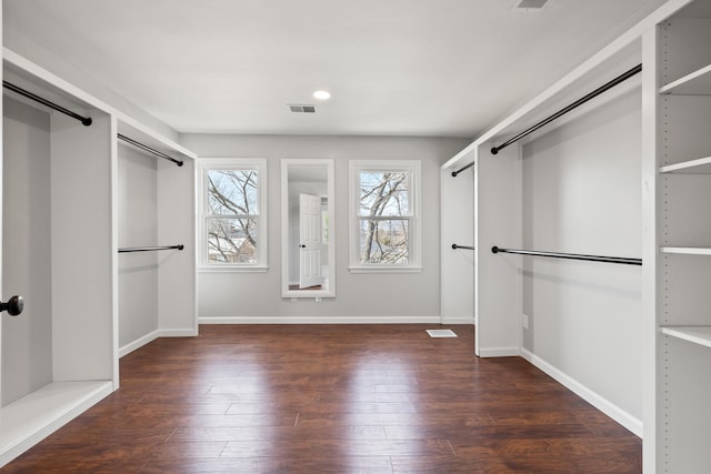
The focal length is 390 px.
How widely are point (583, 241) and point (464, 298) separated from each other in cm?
239

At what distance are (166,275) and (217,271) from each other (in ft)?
2.20

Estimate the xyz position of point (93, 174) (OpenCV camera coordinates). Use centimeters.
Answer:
(-182, -43, 271)

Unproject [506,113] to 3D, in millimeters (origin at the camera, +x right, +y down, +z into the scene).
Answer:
(1554, -1273, 4035)

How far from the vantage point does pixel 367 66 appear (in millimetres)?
2939

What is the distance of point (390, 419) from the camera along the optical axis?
2.36 metres

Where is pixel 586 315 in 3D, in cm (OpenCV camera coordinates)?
(158, 54, 268)

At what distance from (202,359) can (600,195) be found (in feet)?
11.3

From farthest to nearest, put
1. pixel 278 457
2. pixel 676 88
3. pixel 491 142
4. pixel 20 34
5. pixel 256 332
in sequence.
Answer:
pixel 256 332 > pixel 491 142 > pixel 20 34 > pixel 278 457 > pixel 676 88

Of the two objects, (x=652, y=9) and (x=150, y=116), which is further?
(x=150, y=116)

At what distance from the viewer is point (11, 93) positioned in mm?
2309

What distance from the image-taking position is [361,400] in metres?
2.63

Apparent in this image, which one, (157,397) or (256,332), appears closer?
(157,397)

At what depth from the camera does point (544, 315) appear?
3215mm

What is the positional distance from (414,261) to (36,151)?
390cm

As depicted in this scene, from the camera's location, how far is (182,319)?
4418mm

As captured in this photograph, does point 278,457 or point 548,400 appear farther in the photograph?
point 548,400

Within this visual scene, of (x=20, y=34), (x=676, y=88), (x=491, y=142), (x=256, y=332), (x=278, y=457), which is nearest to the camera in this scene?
(x=676, y=88)

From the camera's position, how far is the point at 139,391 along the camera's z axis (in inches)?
111

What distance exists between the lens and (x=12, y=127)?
2.40 m

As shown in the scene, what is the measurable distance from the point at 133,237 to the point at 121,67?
168 centimetres

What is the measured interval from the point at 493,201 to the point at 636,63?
5.42ft

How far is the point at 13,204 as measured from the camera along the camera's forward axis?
241 centimetres
